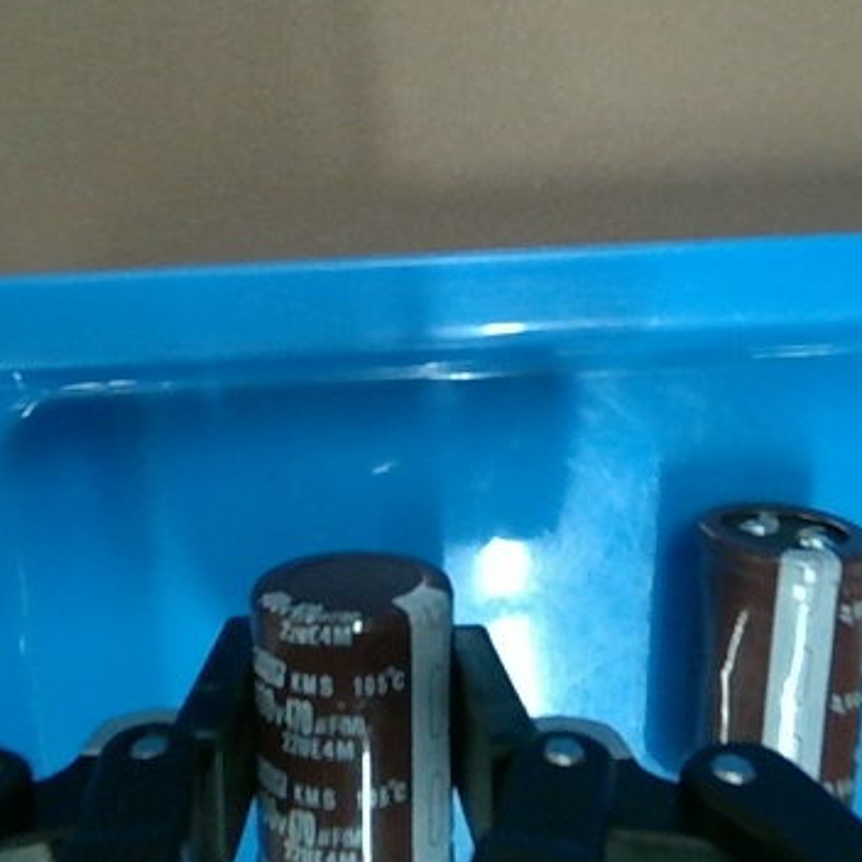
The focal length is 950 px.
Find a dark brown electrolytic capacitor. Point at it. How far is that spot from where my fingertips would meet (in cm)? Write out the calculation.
Where the fingertips would meet: at (359, 709), depth ≈ 16.4 cm
Dark brown electrolytic capacitor: at (348, 623), depth ≈ 12.7 cm
Forward = object depth - fingertip depth = 12.7 - 16.4 = -3.7 cm
Right of the fingertips ≈ 0.1 cm
Down from the fingertips ≈ -2.6 cm
Total distance = sqrt(forward^2 + right^2 + down^2) = sqrt((-3.7)^2 + 0.1^2 + (-2.6)^2) = 4.5 cm
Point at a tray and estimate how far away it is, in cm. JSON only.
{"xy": [45, 476], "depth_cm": 17.0}
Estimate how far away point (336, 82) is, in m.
0.164
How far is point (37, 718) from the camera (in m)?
0.177
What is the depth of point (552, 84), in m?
0.167
